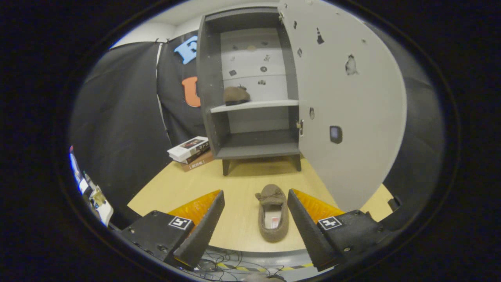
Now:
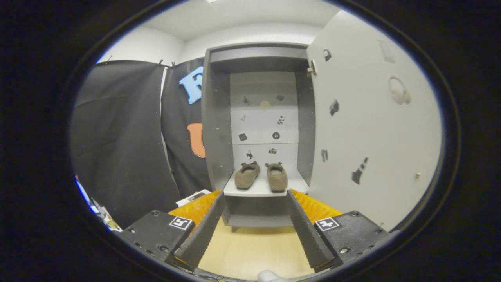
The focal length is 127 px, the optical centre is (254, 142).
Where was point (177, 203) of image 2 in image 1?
[169, 151]
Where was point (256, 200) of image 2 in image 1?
[249, 134]
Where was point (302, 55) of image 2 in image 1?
[276, 11]
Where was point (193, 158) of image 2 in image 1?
[186, 108]
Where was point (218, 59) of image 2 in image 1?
[213, 18]
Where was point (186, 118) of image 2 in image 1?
[180, 77]
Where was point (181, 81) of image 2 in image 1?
[175, 49]
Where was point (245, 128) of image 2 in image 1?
[235, 66]
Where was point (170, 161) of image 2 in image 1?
[165, 119]
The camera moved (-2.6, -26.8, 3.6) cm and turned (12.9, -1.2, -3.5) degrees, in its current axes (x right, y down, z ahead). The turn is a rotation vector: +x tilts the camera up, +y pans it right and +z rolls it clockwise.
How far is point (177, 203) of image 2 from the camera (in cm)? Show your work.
Match in image 1: (169, 151)
Lens distortion: too large to triangulate
Depth: about 58.5 cm
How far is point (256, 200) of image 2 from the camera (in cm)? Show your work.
Match in image 1: (249, 134)
Lens distortion: too large to triangulate
Depth: about 65.7 cm
